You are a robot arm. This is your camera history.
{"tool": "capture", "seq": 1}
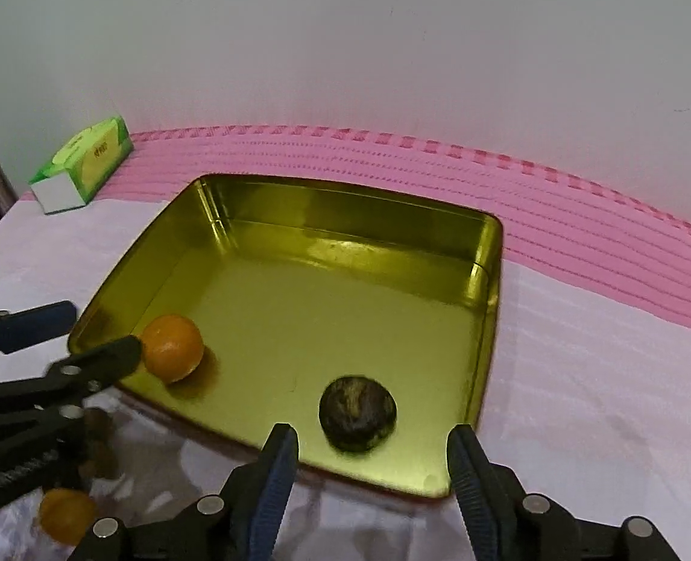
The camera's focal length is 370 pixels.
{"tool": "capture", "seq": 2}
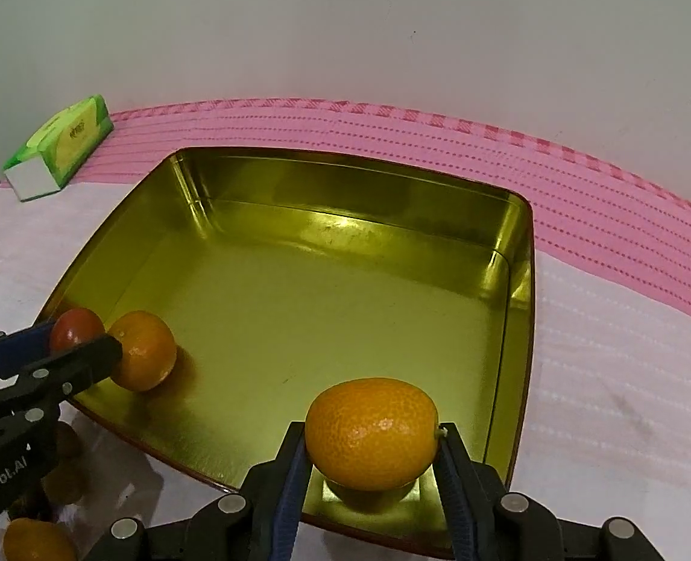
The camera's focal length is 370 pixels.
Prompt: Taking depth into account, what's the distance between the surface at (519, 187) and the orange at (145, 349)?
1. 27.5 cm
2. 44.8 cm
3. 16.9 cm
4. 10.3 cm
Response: 1. 27.5 cm

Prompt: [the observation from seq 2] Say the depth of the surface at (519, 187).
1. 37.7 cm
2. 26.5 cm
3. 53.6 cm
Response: 2. 26.5 cm

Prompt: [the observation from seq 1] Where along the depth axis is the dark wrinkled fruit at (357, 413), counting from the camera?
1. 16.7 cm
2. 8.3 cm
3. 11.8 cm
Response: 1. 16.7 cm

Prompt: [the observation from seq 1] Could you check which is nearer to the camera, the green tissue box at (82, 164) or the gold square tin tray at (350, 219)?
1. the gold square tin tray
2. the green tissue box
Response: 1. the gold square tin tray

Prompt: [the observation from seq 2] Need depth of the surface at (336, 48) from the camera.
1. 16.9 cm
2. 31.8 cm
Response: 2. 31.8 cm

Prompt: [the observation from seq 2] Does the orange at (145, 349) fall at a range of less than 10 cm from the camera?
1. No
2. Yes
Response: 1. No

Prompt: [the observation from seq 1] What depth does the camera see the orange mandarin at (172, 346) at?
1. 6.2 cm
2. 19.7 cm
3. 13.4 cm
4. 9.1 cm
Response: 2. 19.7 cm

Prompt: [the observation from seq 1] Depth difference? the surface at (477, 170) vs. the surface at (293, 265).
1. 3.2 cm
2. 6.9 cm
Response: 2. 6.9 cm

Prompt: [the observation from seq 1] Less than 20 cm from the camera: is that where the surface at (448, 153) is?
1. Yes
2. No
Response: 2. No

